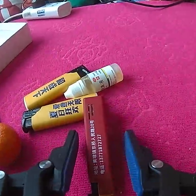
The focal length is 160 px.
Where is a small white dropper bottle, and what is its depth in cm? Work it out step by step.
Pixel: (95, 81)
Opposite edges: (64, 94), (121, 70)
Size in pixels = sqrt((121 - 64)**2 + (94 - 70)**2) = 62 px
Real size ~ 6.3 cm
Distance = focal length * real size / size in pixels = 160 * 6.3 / 62 = 16.3 cm
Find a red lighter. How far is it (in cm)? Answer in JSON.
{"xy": [99, 145], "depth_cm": 11.2}
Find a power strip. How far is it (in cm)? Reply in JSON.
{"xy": [47, 12], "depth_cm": 31.8}
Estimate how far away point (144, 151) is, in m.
0.093
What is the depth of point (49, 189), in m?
0.066
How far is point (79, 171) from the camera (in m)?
0.117
